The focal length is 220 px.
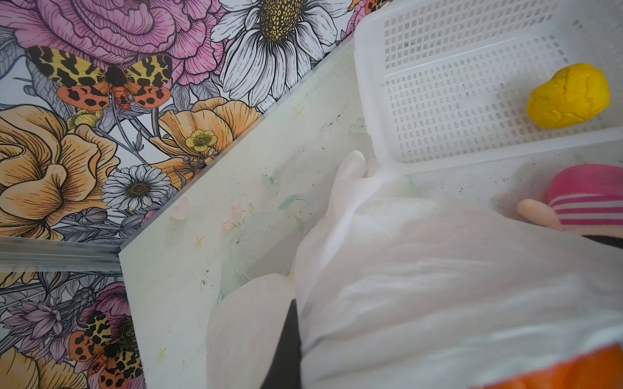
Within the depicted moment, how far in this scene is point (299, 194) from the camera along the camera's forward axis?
417 mm

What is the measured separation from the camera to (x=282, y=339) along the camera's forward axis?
0.063 m

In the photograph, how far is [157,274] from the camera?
0.468 metres

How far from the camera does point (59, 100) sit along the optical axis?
0.309 metres

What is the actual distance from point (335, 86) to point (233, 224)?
0.343 meters

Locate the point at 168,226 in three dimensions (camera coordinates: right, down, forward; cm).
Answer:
(-30.6, 8.3, 49.7)

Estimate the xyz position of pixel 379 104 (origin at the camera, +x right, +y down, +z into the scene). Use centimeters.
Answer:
(14.4, -14.6, 41.3)

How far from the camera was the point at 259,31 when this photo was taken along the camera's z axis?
1.304 ft

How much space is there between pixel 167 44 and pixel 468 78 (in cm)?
49.4

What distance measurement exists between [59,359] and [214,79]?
0.526 meters

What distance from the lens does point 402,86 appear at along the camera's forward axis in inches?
16.05

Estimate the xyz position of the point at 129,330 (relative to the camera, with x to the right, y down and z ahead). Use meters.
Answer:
(-0.389, 0.300, 0.490)

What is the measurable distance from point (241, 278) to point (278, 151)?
0.796 ft

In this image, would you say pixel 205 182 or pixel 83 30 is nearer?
pixel 83 30

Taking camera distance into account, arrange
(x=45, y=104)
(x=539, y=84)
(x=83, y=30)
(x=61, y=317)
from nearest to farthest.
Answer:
(x=83, y=30) < (x=45, y=104) < (x=539, y=84) < (x=61, y=317)

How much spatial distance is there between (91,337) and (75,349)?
29mm

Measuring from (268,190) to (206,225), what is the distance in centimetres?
15.5

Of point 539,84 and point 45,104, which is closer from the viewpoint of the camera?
point 45,104

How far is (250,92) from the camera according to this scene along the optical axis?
472 mm

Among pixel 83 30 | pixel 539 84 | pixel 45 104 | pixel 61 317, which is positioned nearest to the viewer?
pixel 83 30

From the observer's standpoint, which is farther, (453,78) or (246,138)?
(246,138)

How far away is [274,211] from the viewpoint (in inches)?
16.66

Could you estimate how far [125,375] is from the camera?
432 millimetres
